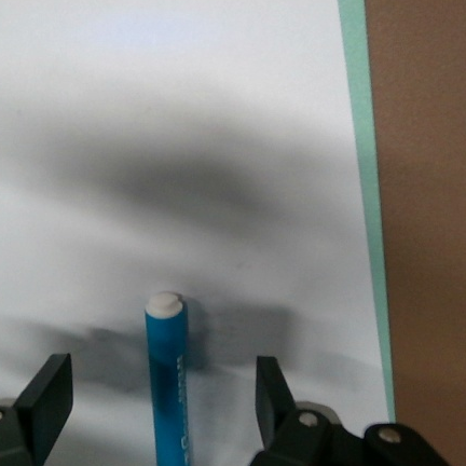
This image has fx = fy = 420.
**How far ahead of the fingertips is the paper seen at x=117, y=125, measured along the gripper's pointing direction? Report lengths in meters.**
0.009 meters.

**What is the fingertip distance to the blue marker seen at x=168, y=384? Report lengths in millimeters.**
12 millimeters.

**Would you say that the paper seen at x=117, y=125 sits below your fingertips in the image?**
No.

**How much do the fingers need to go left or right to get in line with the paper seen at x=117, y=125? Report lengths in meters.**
Left: 0.019 meters.

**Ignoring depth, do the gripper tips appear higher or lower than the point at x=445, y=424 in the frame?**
Higher.

